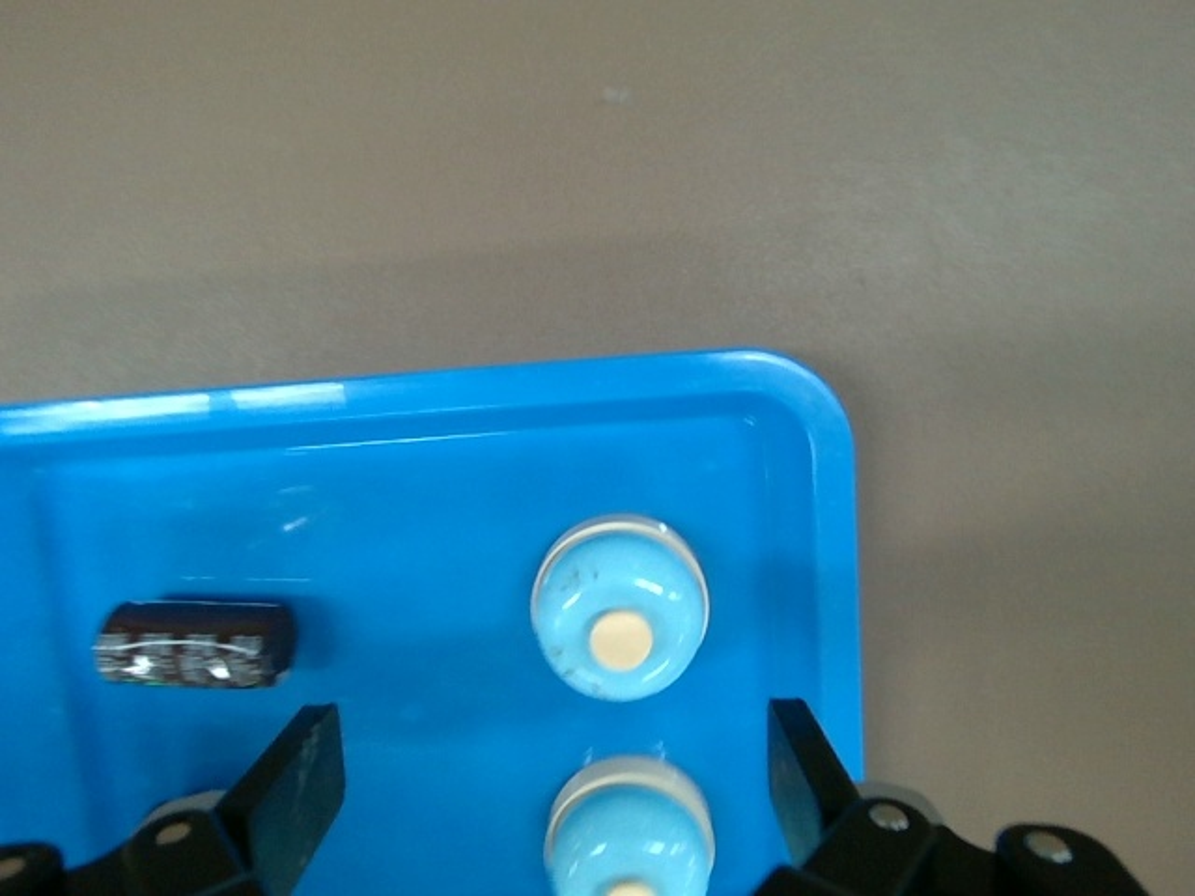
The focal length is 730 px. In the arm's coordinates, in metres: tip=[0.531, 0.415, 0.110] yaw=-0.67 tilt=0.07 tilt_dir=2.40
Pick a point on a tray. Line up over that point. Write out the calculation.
Tray: at (396, 504)
Going straight down, the gripper lands at: (583, 605)
Gap right in the image ≈ -0.074 m
Gap up in the image ≈ 0.028 m
Image right, in the arm's axes = (cos(yaw), sin(yaw)) = (cos(-0.67), sin(-0.67)) = (0.784, -0.621)
Image up, in the arm's axes = (-sin(yaw), cos(yaw)) = (0.621, 0.784)
Move = gap right × image right + gap up × image up = -0.074 × (0.784, -0.621) + 0.028 × (0.621, 0.784) = (-0.041, 0.068) m
Goal = tip + move = (0.531, 0.415) + (-0.041, 0.068) = (0.490, 0.483) m
Length of the move = √((-0.041)² + 0.068²) = 0.079 m
Lined up to begin with (within 0.02 m)? 0.079 ≥ 0.02, so no
